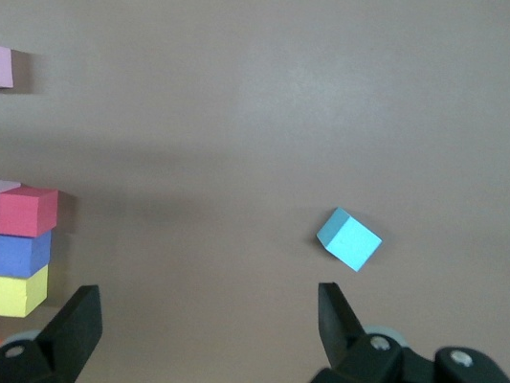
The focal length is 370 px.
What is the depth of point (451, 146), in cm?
57.0
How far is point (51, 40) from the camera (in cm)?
56.6
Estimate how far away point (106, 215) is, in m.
0.591
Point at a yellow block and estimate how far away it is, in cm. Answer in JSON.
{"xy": [12, 297], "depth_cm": 54.0}
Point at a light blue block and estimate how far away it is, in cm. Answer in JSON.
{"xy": [343, 236], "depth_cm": 52.6}
